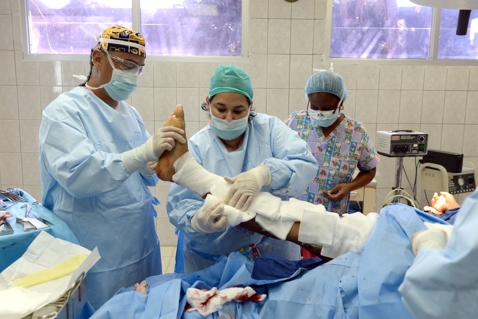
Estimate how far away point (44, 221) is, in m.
1.165
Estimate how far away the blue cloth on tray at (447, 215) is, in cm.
135.4
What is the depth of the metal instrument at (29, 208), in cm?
129.8
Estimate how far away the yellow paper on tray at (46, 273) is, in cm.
84.6
